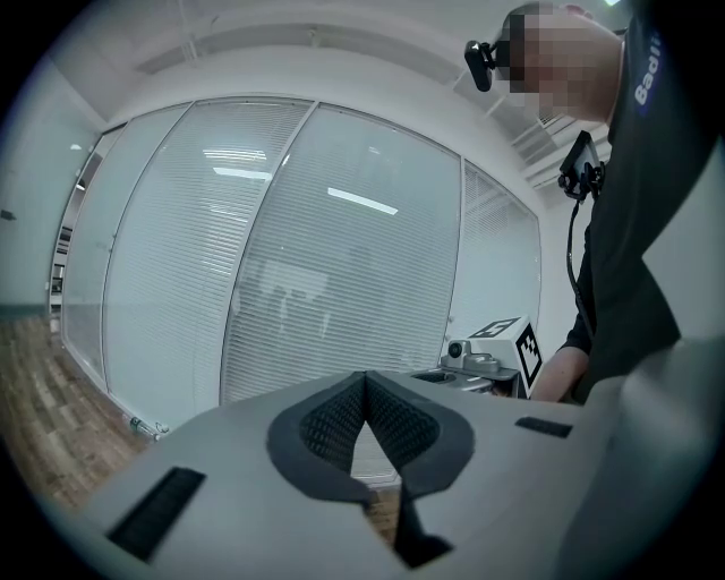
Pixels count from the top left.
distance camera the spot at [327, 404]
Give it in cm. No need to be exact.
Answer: 7
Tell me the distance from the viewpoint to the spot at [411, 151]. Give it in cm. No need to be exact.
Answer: 93
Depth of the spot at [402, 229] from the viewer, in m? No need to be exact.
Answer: 0.88
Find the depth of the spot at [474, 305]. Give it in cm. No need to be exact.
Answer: 96
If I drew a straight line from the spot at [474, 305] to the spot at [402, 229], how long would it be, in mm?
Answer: 645
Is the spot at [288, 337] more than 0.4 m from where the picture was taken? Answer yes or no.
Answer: Yes.
